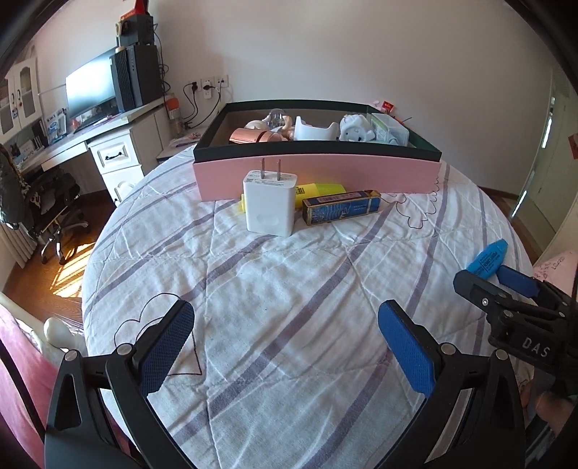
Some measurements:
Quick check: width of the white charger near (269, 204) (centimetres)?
4.0 cm
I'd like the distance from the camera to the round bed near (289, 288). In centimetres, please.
14.8 cm
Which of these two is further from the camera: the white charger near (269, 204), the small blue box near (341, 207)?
The small blue box
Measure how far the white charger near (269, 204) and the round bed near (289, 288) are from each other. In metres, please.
0.065 m
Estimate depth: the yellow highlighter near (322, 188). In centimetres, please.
21.4 cm
